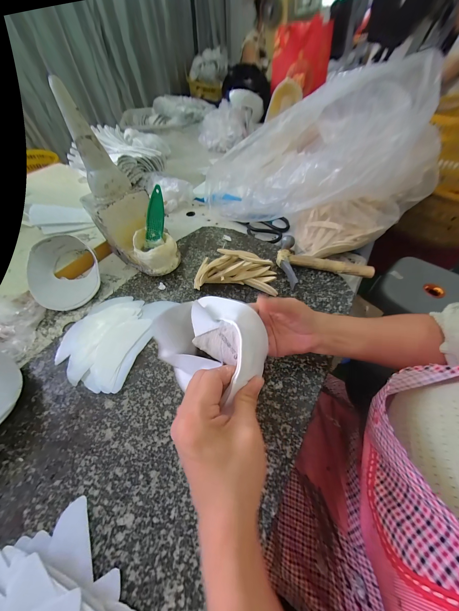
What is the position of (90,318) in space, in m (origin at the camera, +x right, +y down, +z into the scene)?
(-0.229, 0.022, 0.336)

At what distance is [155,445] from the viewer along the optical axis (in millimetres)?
248

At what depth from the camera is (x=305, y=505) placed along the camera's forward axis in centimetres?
29.4

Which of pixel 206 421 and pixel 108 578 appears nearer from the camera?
pixel 206 421

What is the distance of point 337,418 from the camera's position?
353mm

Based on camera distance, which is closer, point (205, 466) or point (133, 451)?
point (205, 466)

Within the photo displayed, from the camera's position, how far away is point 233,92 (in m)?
0.821

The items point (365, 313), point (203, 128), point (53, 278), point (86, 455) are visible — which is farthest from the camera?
point (203, 128)

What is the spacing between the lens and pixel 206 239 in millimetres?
471

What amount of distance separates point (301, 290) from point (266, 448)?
0.859 feet

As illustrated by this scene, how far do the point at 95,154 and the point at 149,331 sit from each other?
0.308m

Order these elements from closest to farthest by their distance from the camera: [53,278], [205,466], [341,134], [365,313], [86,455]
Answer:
[205,466] < [86,455] < [53,278] < [341,134] < [365,313]

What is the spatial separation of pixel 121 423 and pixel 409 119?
2.211 ft

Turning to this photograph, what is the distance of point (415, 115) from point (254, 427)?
1.883 feet

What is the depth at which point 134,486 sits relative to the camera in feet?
0.744

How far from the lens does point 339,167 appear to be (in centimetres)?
37.2

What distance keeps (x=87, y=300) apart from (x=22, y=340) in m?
0.114

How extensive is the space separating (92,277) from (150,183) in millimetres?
358

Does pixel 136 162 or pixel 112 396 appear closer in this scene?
pixel 112 396

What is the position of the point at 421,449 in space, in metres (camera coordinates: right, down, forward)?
(0.162, 0.122, 0.173)

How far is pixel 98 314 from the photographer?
33.8 cm

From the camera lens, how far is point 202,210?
579 millimetres

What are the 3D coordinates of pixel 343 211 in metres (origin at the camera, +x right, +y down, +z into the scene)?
(0.235, -0.194, 0.424)
